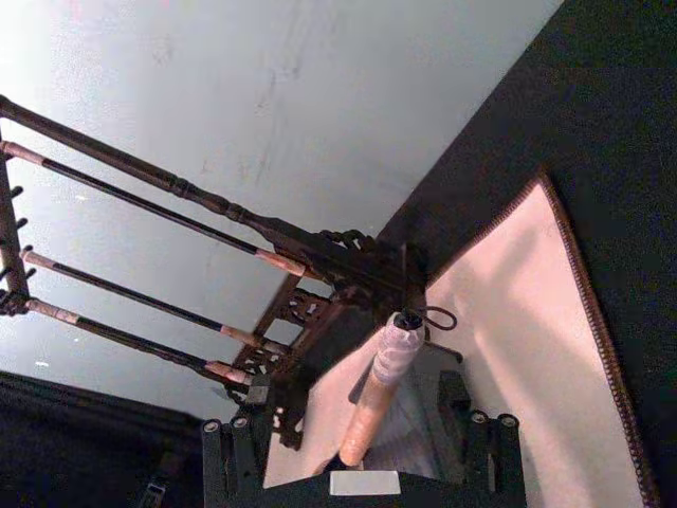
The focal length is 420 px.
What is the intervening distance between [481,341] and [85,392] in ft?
3.578

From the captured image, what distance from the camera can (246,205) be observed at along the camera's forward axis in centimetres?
51.8

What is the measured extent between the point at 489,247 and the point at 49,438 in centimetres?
112.5

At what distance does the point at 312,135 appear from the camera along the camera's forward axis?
435 millimetres

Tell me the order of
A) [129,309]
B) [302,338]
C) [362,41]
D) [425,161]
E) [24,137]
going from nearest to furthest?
[362,41]
[302,338]
[425,161]
[24,137]
[129,309]

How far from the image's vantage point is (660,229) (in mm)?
172

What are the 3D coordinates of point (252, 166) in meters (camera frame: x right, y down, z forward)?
(-0.095, -0.100, 0.474)

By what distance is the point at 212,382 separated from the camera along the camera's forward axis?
0.920 metres

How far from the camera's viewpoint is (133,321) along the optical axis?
0.764 metres

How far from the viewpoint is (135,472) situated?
995mm

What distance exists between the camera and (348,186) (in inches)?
18.75

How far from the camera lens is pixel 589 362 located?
0.580 ft

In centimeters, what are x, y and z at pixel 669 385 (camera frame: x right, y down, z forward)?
(11.9, 4.7, 14.7)

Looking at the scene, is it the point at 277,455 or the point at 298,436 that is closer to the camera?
the point at 298,436

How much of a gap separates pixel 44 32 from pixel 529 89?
434 millimetres

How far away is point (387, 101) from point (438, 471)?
325mm

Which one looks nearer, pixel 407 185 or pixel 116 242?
pixel 407 185

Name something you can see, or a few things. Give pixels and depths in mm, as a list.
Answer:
- handle (374, 396): 176 mm
